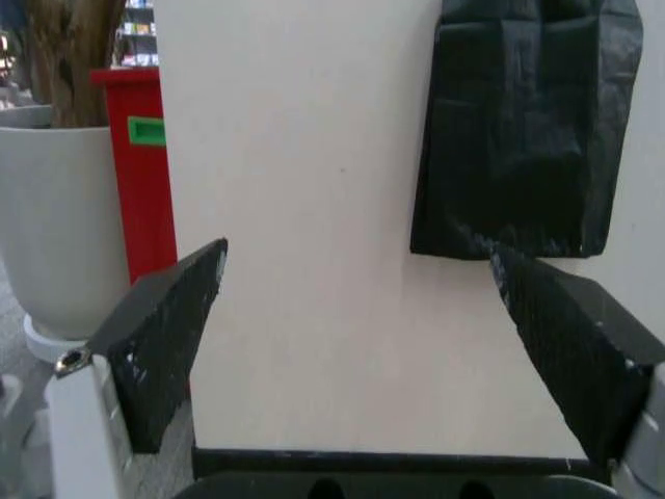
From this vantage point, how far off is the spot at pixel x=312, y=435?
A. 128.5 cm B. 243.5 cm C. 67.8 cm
C. 67.8 cm

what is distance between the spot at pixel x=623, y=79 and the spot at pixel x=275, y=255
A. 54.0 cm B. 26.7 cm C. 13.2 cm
A. 54.0 cm

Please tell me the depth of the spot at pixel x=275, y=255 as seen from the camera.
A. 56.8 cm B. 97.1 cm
A. 56.8 cm

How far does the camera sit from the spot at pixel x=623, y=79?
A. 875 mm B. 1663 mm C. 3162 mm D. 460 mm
D. 460 mm

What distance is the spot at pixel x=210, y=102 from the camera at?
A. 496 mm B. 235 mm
A. 496 mm

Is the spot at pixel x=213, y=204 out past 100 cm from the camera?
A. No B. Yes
A. No

